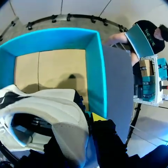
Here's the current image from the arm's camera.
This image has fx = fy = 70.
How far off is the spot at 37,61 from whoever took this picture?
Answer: 10.3 in or so.
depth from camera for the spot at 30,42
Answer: It's 6.8 in away.
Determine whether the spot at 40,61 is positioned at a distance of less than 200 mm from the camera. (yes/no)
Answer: No.
